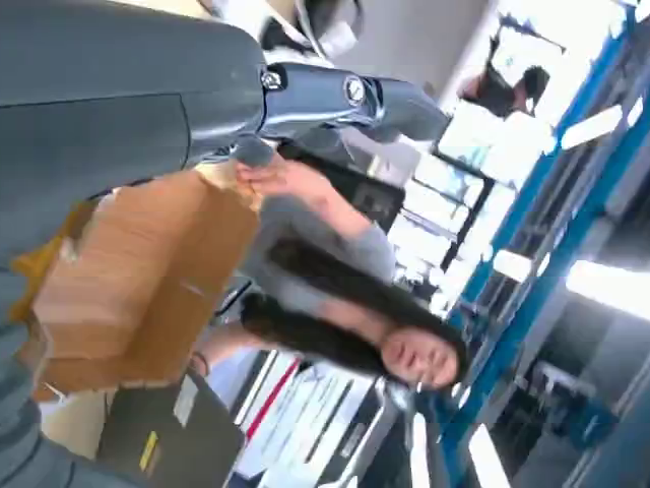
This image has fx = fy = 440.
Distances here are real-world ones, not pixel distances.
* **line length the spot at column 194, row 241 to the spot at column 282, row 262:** 56 cm
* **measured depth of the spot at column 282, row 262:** 102 cm
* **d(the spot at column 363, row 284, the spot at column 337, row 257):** 9 cm
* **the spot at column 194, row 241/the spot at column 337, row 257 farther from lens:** the spot at column 337, row 257
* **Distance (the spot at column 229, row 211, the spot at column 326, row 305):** 59 cm
